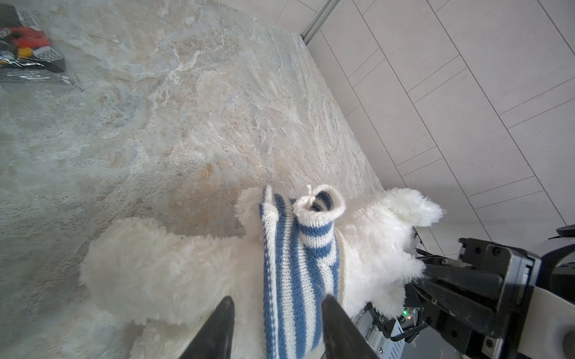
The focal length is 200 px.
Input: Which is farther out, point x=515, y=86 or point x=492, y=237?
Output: point x=492, y=237
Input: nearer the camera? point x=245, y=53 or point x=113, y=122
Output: point x=113, y=122
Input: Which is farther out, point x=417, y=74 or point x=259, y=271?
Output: point x=417, y=74
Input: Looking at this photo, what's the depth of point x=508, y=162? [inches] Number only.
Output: 20
